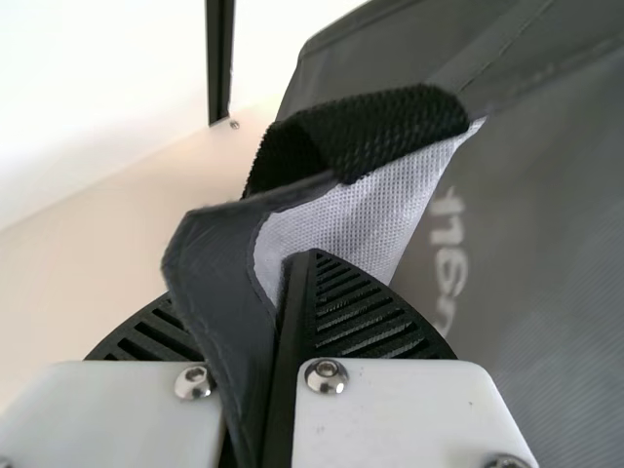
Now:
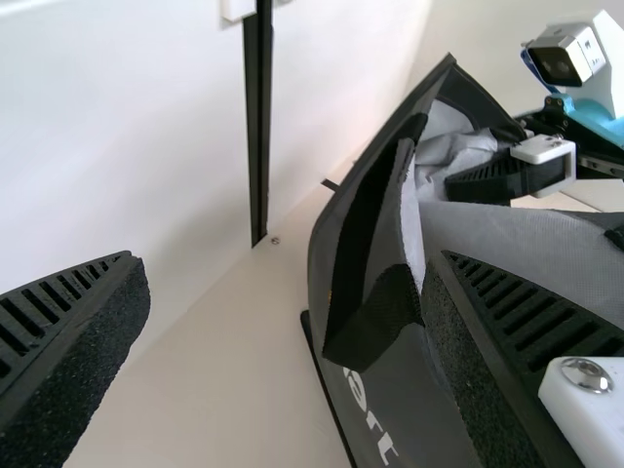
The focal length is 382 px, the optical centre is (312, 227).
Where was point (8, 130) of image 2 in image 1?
out of view
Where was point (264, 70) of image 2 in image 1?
out of view
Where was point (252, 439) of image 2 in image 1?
[158, 288]
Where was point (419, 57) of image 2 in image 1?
out of view
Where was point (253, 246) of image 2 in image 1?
[211, 124]
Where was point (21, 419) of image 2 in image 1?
on the gripper
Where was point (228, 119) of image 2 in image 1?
out of view
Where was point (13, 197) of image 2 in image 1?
out of view
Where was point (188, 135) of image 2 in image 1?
out of view
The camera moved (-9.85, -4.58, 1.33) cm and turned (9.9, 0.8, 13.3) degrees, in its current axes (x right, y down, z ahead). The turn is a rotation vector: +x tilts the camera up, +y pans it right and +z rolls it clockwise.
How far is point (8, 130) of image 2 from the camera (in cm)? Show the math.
In image 1: out of view, so can't triangulate
Estimated depth ≈ 23.0 cm
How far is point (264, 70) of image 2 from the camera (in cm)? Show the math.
In image 1: out of view, so can't triangulate
Estimated depth ≈ 40.3 cm
